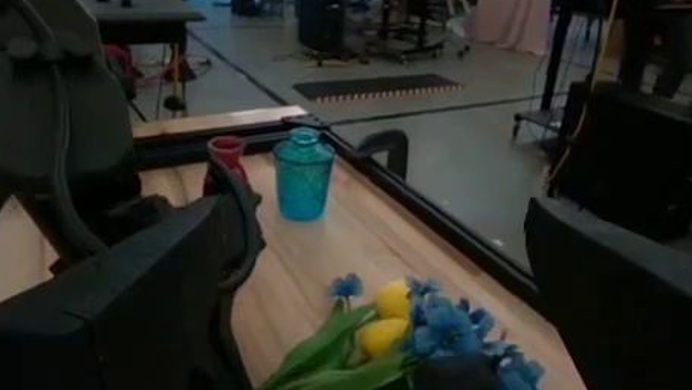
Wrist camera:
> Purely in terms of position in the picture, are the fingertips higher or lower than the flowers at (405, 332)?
The fingertips are higher in the picture.
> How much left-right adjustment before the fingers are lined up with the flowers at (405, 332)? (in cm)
My estimate is 4.1 cm to the right.
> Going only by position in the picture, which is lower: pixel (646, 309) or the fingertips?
In the picture, pixel (646, 309) appears lower than the fingertips.
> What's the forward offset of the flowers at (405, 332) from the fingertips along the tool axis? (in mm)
Around 187 mm forward.
